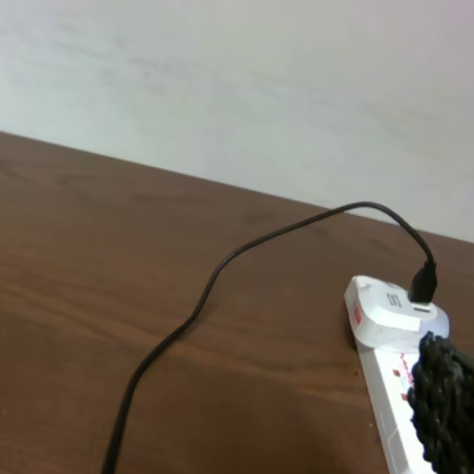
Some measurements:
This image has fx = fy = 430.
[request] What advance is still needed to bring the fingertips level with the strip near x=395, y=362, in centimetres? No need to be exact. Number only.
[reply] 18
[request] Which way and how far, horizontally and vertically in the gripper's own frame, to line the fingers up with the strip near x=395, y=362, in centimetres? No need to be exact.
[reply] right 15, down 15
